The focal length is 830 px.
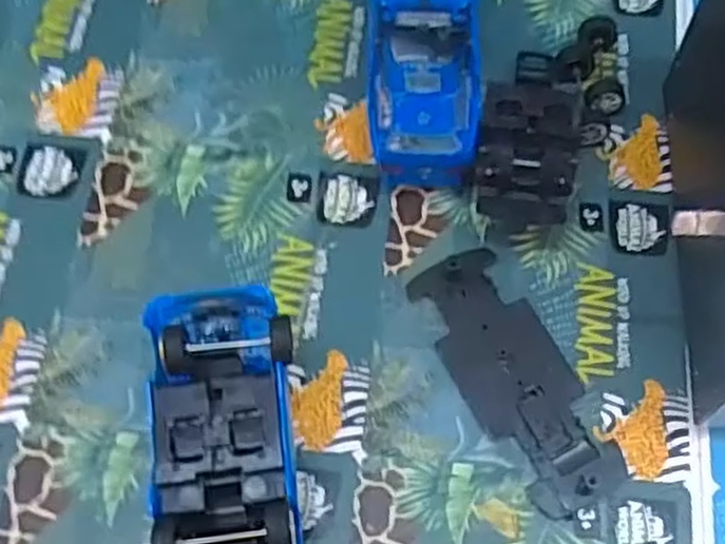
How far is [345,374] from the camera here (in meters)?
0.36

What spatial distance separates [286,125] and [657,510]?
25.2 centimetres

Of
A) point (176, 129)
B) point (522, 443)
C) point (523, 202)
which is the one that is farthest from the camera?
point (176, 129)

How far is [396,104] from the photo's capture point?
0.42 metres

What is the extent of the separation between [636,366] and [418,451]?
0.10 metres

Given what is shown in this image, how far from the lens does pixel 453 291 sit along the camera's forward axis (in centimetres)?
37.6

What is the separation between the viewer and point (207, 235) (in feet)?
1.30

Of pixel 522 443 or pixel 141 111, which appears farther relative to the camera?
pixel 141 111

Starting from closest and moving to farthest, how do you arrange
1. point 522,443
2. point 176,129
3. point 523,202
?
point 522,443
point 523,202
point 176,129

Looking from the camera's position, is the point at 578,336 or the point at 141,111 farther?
the point at 141,111

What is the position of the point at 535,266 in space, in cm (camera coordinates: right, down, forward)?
(8.1, -0.3, 38.1)

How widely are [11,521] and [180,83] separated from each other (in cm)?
22.1

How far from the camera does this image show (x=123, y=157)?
1.366ft

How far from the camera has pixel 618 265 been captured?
381 millimetres

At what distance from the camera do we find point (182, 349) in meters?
0.32

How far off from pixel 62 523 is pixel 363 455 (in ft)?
0.40

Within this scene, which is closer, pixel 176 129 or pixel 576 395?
pixel 576 395

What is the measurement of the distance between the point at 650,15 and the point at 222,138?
0.24 meters

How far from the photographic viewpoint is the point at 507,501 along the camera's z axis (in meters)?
0.33

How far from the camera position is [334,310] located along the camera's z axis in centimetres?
37.5

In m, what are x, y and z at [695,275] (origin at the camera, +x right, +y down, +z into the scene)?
(0.153, 0.001, 0.366)

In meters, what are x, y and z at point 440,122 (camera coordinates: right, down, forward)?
(0.040, -0.074, 0.418)

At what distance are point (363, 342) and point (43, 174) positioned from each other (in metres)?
0.17
